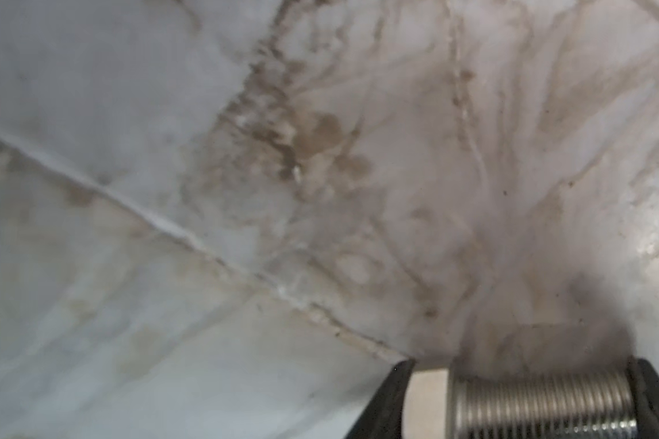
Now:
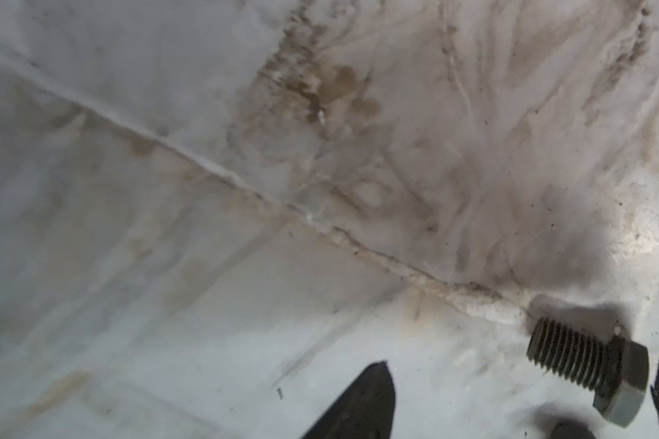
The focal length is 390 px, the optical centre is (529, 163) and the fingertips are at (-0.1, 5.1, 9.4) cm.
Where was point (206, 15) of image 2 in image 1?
[151, 40]
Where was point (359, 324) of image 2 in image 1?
[339, 411]
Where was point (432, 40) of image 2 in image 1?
[440, 87]
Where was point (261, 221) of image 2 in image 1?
[224, 290]
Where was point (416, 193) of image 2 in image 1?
[413, 271]
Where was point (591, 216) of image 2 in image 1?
[630, 313]
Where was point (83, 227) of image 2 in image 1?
[14, 282]
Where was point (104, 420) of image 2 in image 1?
out of view
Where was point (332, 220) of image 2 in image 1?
[309, 296]
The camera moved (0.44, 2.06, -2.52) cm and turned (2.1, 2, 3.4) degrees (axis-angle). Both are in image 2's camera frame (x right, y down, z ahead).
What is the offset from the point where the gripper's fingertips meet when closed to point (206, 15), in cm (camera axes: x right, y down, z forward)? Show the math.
In image 1: (151, 40)
Lens distortion: small
With the camera's turn undone = (151, 40) rotated by (-2.1, -2, -3.4) degrees = (121, 75)
Disparity in x = 121 - 206 = -85 px
Pixels from centre = 121 - 529 = -408 px
Depth = (focal length * move right - pixels from centre * move ahead) / disparity = (390 * 0.44 - (-408) * (-2.52)) / (-85) = (171.6 - 1028.16) / (-85) = -856.56 / (-85) = 10.1 cm
Right of the camera: about -8.4 cm
Down from the camera: about -3.6 cm
From the fingertips = (right, down, depth) - fingertips = (-8.4, -3.6, 10.1) - (-0.1, 5.1, 9.4) = (-8.3, -8.7, 0.7) cm
Between the fingers? no
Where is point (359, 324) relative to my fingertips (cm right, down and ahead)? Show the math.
In image 1: (339, 411)
Lens distortion: small
With the camera's turn undone = (339, 411) rotated by (-2.1, -2, -3.4) degrees = (333, 448)
Disparity in y = 448 - 324 = 124 px
Pixels from centre = 448 - 163 = 285 px
Depth = (focal length * move down - pixels from centre * move ahead) / disparity = (390 * 2.06 - 285 * (-2.52)) / 124 = (803.4 - (-718.2)) / 124 = 1521.6 / 124 = 12.3 cm
Right of the camera: about -5.4 cm
Down from the camera: about 4.7 cm
From the fingertips = (right, down, depth) - fingertips = (-5.4, 4.7, 12.3) - (-0.1, 5.1, 9.4) = (-5.3, -0.4, 2.9) cm
Between the fingers? no
